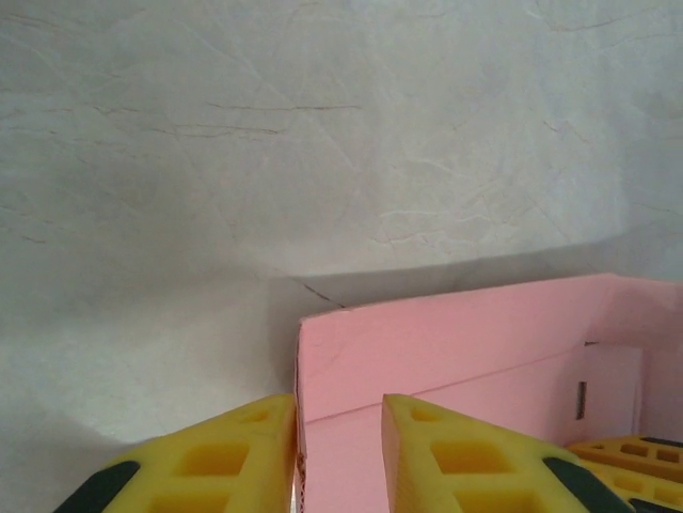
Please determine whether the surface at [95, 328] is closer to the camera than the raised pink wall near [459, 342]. Yes
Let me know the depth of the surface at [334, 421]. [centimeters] 14.5 centimeters
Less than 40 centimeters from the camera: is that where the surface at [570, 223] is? Yes
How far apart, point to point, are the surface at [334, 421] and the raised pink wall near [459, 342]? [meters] 0.056 meters
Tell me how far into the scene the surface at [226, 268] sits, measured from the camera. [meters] 0.123 meters
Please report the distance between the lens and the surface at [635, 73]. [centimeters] 19.4 centimeters
